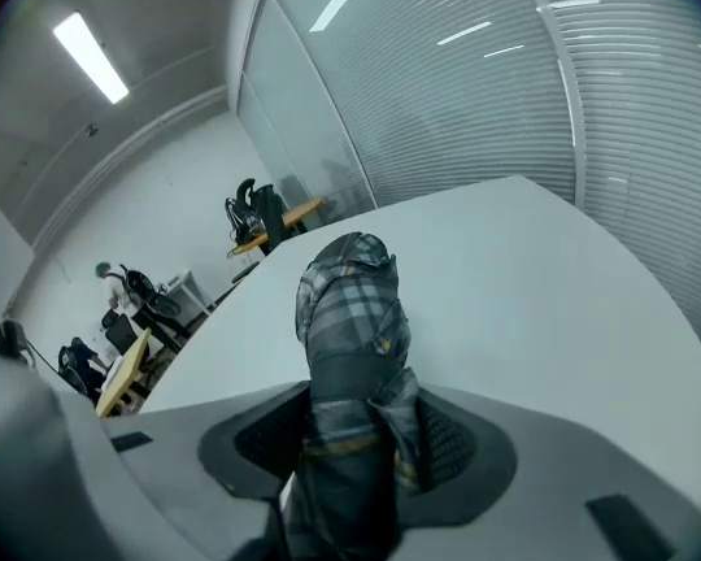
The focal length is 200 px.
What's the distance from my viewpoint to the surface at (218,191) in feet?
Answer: 7.3
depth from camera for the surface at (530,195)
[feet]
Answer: 1.1
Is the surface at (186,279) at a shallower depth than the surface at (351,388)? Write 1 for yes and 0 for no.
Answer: 0
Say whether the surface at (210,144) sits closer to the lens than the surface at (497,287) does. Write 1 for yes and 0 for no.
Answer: 0
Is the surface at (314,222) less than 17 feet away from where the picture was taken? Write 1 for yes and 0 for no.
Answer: 1
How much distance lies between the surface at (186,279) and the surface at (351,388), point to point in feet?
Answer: 10.0
